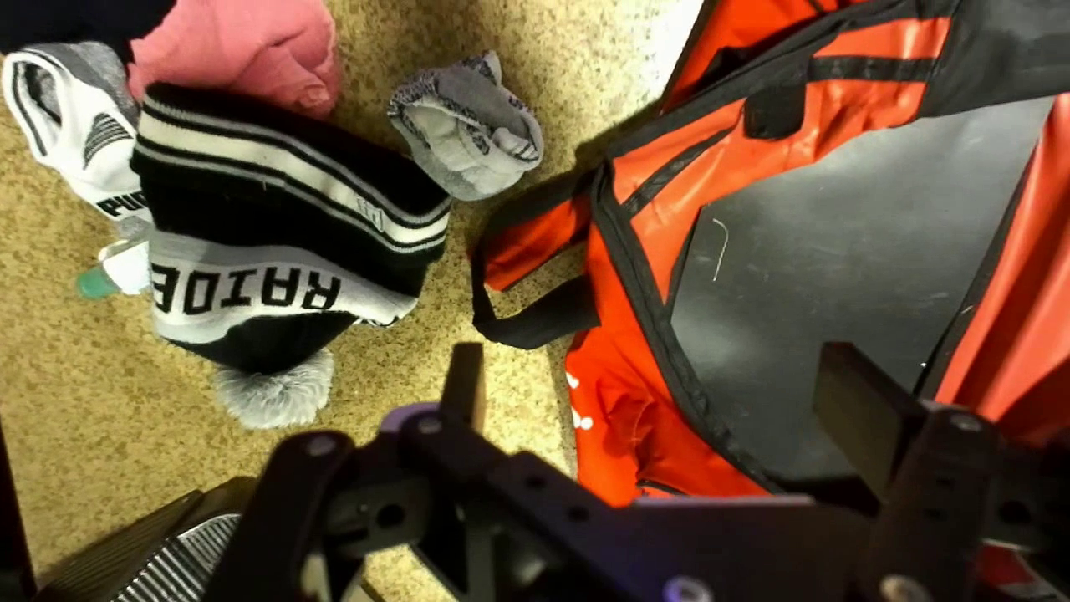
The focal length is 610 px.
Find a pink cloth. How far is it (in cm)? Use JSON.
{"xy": [247, 47], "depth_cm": 38.9}
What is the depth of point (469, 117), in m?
0.38
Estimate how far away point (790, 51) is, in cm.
34.6
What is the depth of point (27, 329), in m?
0.51
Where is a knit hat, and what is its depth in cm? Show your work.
Position in the image: (298, 239)
Edges: (219, 394), (312, 119)
Span in the image = √((312 - 219)² + (394 - 119)²) = 290 px
Real span ≈ 20.1 cm
Distance = focal length · real span / span in the image = 610 · 20.1 / 290 = 42.3 cm
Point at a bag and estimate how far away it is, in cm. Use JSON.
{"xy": [830, 206], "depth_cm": 43.6}
